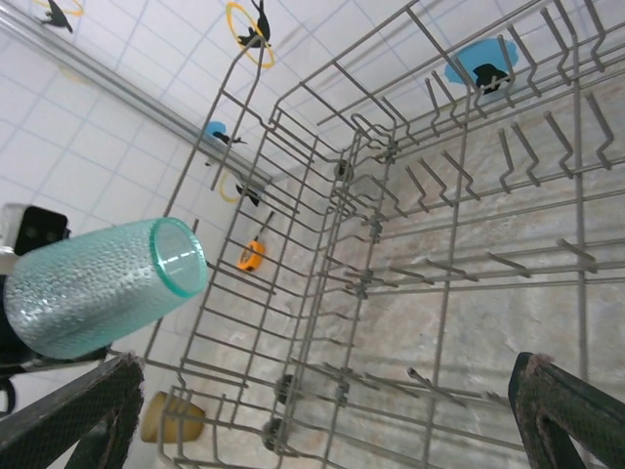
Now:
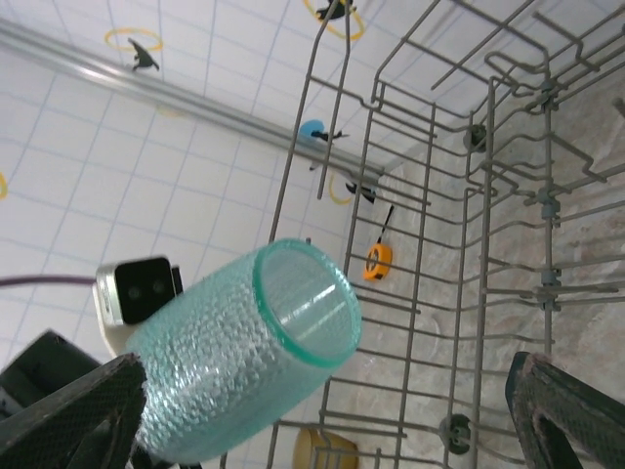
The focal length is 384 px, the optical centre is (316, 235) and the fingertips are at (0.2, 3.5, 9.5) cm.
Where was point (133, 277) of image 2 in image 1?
[35, 219]
